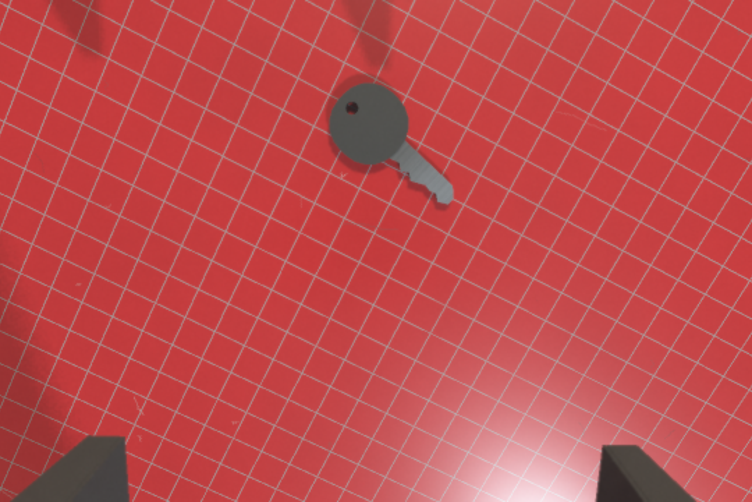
the surface at x=308, y=16 left/right of gripper - left
the key alignment move from the tool axis - right 0.2 in / up 2.3 in
the surface at x=57, y=441 side relative to gripper (left/right) - left
side shift to align with the surface at x=126, y=410 - left 3.3 in
gripper advance to level with the key - 3.8 in
